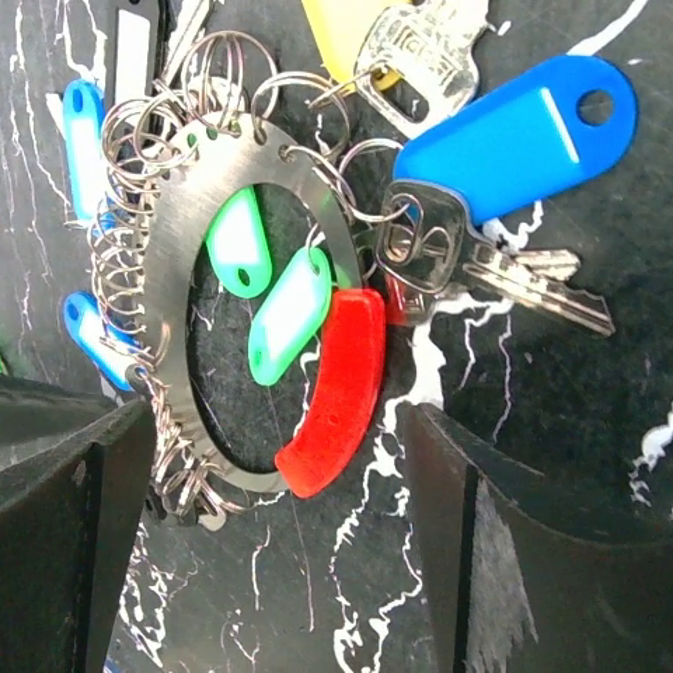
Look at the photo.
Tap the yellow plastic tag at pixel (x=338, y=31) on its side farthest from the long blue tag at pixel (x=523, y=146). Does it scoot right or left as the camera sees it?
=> right
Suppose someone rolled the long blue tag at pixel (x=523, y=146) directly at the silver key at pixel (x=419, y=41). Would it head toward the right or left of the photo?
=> left
